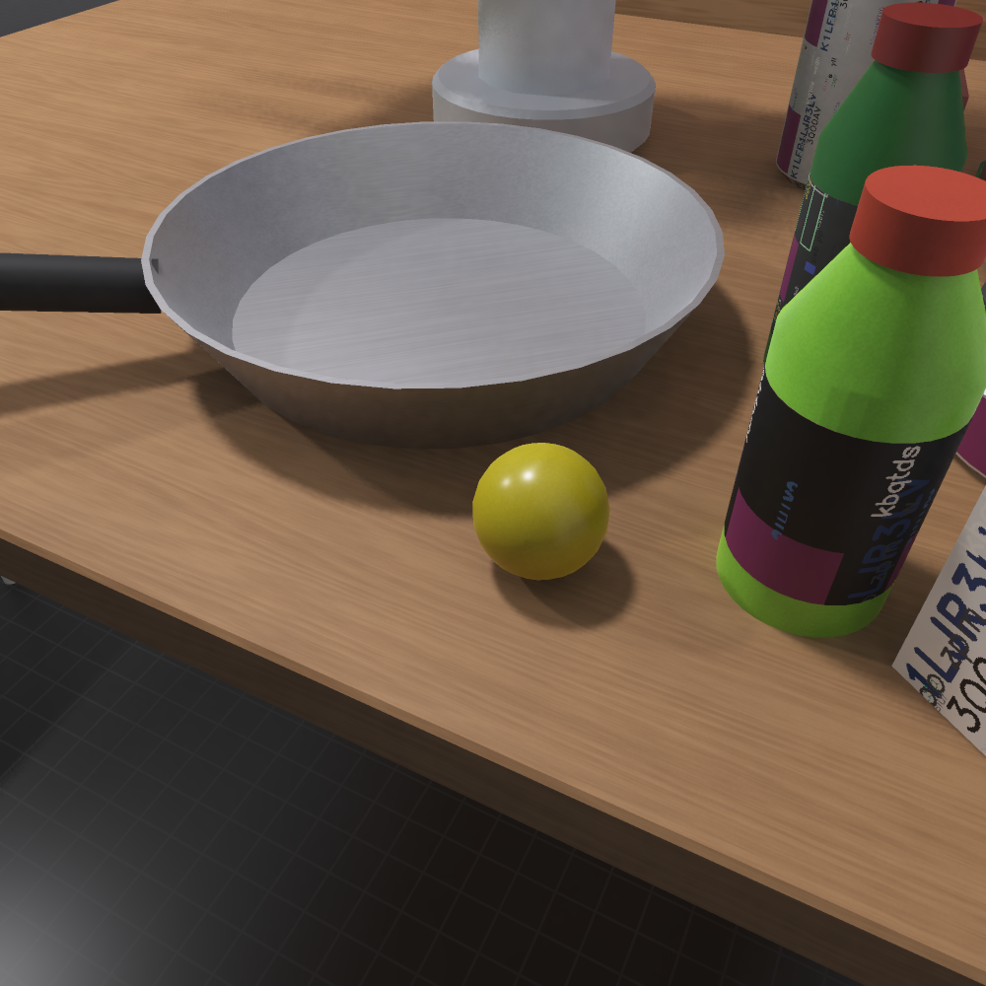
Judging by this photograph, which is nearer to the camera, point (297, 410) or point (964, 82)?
point (297, 410)

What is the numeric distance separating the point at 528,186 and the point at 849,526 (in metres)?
0.289

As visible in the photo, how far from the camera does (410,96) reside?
2.024ft

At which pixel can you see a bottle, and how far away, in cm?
(861, 407), 20.6 cm

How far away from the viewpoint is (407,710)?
0.794ft

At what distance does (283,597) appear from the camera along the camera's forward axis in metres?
0.273

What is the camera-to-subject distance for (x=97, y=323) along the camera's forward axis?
392 mm

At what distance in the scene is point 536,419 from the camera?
0.318 metres

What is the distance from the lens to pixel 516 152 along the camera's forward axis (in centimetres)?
45.0

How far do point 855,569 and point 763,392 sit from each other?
0.184 ft

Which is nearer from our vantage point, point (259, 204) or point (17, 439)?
point (17, 439)

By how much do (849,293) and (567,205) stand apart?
26.4 cm

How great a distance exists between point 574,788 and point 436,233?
31.3 centimetres

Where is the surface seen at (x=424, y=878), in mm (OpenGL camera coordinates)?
(-82, -463, -1039)

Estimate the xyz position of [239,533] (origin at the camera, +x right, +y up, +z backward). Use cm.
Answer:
(-8.6, -1.4, -29.3)

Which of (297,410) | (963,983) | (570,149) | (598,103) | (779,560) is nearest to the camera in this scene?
(963,983)

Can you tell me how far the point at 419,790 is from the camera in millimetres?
1123

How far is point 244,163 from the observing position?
0.416 meters
